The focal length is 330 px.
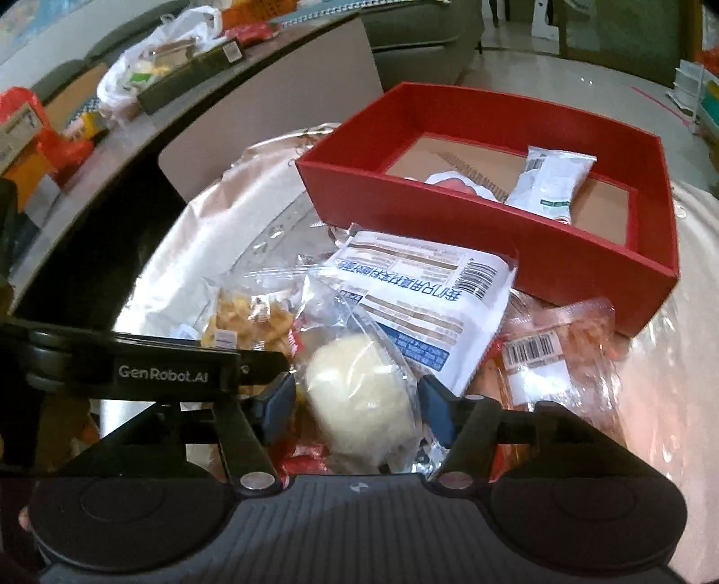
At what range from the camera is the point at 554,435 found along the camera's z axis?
7.1cm

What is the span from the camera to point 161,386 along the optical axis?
9.8cm

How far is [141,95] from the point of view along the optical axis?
37.5cm

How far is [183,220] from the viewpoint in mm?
352

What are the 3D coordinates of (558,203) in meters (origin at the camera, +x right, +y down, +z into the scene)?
(0.156, -0.081, 0.221)

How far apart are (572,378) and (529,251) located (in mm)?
80

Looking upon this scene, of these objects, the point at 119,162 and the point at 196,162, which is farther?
the point at 196,162

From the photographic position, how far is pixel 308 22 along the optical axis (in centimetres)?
54.9

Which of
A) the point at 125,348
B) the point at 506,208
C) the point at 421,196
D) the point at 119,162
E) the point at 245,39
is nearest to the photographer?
the point at 125,348

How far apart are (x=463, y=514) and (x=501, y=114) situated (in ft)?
1.172

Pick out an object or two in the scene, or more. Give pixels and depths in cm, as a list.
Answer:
- soft wrapped bun [360, 400]: 12.5 cm

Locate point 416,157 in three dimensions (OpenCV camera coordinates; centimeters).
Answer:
(6.2, -16.3, 33.8)

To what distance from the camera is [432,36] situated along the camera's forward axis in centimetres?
63.0

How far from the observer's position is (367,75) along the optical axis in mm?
651

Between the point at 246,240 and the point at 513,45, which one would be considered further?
the point at 513,45

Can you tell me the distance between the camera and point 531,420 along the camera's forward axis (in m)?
0.080

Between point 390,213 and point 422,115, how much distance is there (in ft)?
0.637

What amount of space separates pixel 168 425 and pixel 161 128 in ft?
1.288
